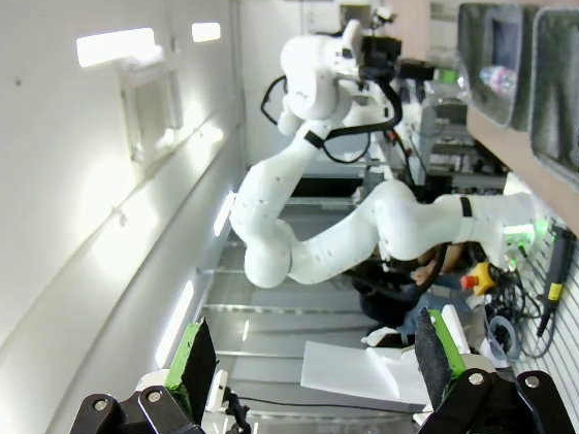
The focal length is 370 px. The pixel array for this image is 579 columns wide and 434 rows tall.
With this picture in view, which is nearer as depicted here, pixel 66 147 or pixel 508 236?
pixel 508 236

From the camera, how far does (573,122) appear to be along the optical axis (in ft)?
1.40

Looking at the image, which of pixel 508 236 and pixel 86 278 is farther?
pixel 86 278

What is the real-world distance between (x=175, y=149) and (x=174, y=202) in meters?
0.50

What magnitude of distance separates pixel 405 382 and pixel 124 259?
215.4cm

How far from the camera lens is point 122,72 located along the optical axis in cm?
243.6

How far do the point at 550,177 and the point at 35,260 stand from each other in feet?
6.75

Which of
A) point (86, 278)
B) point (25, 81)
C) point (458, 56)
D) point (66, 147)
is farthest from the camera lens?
point (86, 278)

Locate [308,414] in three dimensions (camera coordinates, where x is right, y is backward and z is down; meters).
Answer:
(0.160, -2.984, 1.723)

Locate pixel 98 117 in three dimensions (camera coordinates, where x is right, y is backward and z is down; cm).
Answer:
(-124.0, -219.0, -65.8)

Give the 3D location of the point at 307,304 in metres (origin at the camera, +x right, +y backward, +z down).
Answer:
(0.191, -4.060, 0.958)

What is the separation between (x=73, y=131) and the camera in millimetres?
1932

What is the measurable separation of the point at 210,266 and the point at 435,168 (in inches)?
118.38

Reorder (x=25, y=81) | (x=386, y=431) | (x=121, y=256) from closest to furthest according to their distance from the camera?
(x=25, y=81) < (x=121, y=256) < (x=386, y=431)

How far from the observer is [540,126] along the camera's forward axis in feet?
1.48

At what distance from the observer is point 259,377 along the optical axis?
3.29 m

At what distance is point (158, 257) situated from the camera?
3.09 metres

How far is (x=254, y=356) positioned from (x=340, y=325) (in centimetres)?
96.2

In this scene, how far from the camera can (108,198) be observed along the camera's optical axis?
2.35m

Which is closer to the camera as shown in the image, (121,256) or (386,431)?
(121,256)

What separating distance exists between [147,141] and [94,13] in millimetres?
1166

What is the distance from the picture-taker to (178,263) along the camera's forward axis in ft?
11.40

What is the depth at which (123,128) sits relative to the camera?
2509 millimetres
